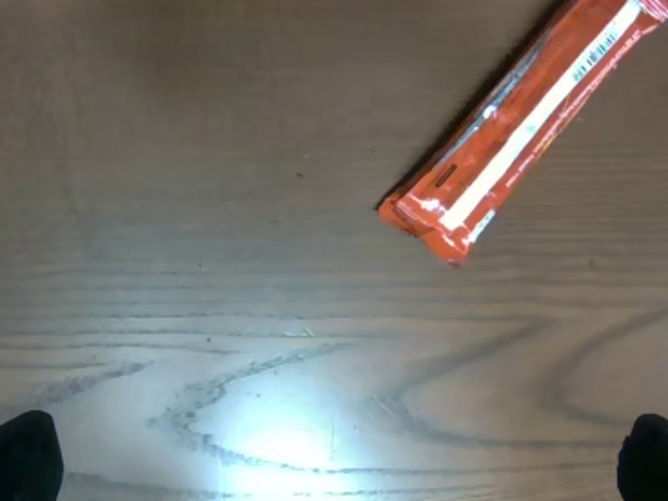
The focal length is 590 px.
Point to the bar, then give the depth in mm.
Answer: 527,108, 293 millimetres
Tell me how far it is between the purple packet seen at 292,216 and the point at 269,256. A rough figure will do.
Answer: not in frame
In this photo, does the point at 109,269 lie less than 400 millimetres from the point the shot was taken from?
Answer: yes
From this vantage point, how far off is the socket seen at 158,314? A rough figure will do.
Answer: no socket visible
